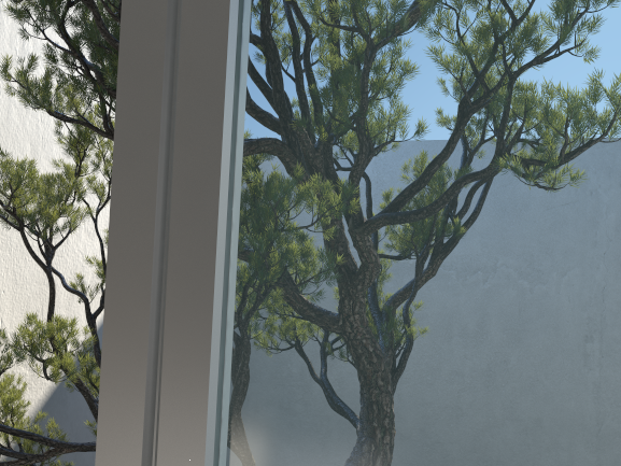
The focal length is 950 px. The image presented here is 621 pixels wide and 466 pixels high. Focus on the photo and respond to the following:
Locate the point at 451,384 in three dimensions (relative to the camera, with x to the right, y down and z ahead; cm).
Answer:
(5, 5, 32)

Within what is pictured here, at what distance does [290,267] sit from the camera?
0.34 metres

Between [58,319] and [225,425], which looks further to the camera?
[58,319]

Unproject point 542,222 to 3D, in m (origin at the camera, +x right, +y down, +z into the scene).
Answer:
(0.08, 0.00, 0.32)

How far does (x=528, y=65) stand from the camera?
1.08 feet

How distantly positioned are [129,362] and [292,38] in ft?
0.43

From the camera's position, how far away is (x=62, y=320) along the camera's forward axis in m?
3.01

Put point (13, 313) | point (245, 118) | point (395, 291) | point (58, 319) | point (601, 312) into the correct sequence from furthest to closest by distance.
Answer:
point (13, 313) > point (58, 319) > point (245, 118) > point (395, 291) > point (601, 312)

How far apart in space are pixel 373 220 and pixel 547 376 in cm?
8

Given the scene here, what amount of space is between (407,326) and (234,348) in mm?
64

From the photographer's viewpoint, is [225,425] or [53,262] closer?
[225,425]

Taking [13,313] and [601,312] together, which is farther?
[13,313]

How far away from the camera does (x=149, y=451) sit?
334mm

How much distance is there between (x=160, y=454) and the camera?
0.33 meters

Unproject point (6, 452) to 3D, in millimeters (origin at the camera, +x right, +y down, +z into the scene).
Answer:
(-967, 697, 2997)

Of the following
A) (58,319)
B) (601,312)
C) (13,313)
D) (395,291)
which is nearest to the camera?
(601,312)

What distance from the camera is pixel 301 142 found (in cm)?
35

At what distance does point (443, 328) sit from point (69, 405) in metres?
4.57

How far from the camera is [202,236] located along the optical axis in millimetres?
340

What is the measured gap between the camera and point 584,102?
1.06 feet

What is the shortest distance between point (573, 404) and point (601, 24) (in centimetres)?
13

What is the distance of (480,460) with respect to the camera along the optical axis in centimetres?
31

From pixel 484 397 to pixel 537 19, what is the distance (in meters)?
0.13
